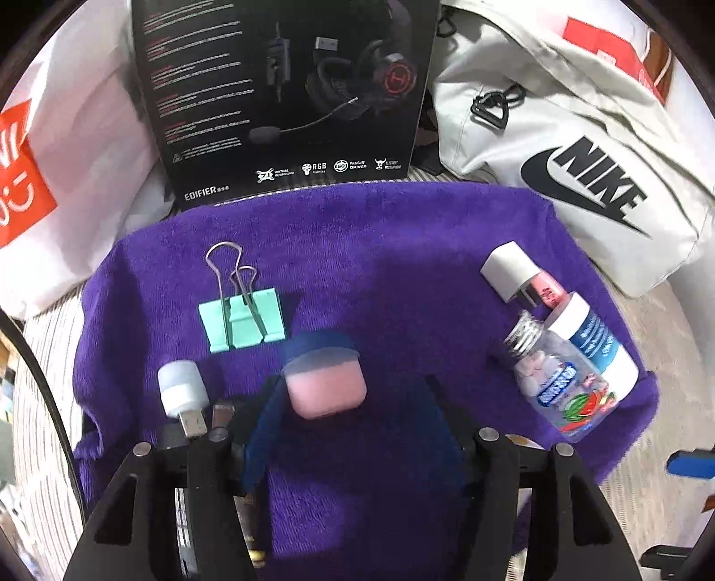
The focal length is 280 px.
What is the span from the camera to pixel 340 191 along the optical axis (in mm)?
157

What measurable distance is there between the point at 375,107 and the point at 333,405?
202 mm

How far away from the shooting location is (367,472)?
0.108 metres

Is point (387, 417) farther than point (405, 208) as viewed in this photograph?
No

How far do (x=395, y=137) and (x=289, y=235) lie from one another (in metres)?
0.126

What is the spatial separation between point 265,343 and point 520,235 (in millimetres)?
204

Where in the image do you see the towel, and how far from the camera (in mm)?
(358, 233), 172 mm

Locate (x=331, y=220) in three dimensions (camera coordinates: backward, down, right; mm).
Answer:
(-164, -56, -14)

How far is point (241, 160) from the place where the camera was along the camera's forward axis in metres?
0.175

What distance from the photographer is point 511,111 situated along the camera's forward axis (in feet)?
0.504

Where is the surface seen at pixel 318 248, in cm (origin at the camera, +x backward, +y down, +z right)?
(-16.7, -3.9, -2.2)

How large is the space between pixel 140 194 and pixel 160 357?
0.436 feet

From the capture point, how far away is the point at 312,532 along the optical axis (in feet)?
0.297

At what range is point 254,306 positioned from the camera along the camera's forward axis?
127 mm

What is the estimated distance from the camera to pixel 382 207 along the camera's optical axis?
167 mm

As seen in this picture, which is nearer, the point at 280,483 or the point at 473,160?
the point at 280,483

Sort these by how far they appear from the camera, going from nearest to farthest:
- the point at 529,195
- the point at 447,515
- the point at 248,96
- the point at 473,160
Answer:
the point at 447,515 → the point at 248,96 → the point at 529,195 → the point at 473,160

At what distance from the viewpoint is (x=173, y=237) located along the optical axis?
139 millimetres
